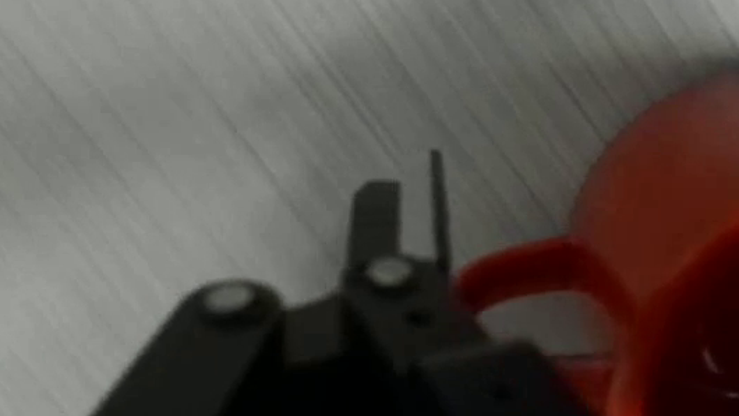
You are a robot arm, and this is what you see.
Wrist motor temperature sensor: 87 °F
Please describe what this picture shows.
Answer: A black gripper reaches over a grey, streaked surface, with a red mug at the right edge of the view.
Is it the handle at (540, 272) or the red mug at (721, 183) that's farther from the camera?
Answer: The handle.
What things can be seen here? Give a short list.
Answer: Black gripper, red mug, grey surface
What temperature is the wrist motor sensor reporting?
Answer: The wrist motor sensor reports 87 °F.
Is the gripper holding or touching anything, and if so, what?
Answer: It doesn't appear to be gripping anything, though it is too close to the mug's handle to rule out contact.
